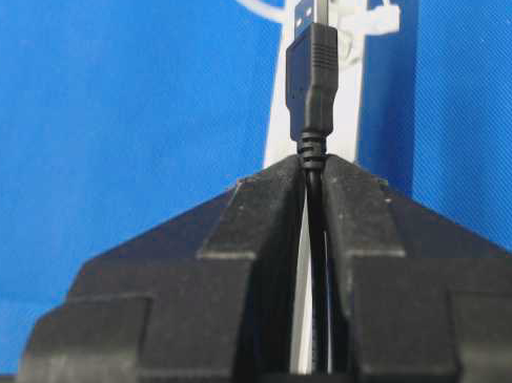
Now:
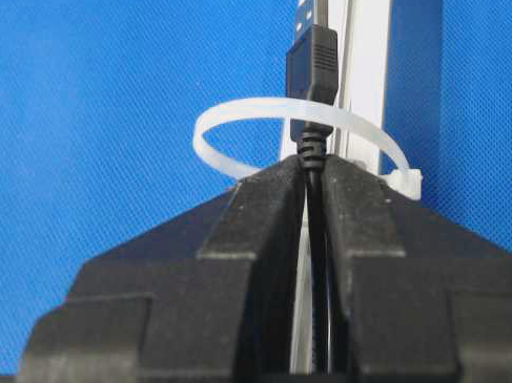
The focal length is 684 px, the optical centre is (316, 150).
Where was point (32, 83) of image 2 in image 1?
out of view
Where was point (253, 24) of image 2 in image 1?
out of view
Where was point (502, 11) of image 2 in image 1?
out of view
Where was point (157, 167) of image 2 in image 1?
[184, 32]
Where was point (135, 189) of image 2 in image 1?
[166, 48]
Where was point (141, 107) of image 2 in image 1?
out of view
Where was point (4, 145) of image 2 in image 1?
[56, 14]
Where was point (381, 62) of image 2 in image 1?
out of view
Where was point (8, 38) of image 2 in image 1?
out of view
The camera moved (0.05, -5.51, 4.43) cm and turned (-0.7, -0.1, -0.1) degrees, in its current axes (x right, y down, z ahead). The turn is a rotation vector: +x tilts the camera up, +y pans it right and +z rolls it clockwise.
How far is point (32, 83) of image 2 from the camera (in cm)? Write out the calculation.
Same point in image 1: out of view, so can't triangulate
Estimated depth ≈ 23.3 cm
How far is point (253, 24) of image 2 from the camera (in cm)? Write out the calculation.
Same point in image 1: out of view, so can't triangulate
Estimated depth ≈ 24.6 cm
